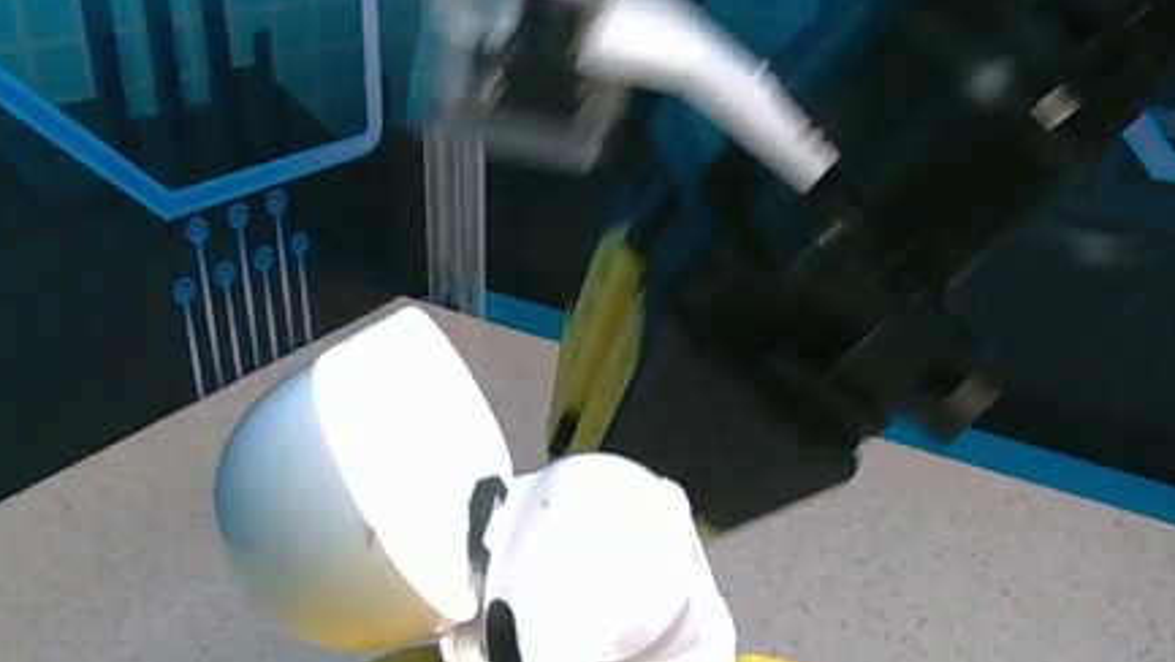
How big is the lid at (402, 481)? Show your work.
Physical size ≈ 2.4 cm
Edges: (239, 572), (498, 428)
Apparent size = sqrt((498 - 239)^2 + (572 - 428)^2) = 296 px
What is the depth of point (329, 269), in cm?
85.7
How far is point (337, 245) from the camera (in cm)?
85.6
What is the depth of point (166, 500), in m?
0.653
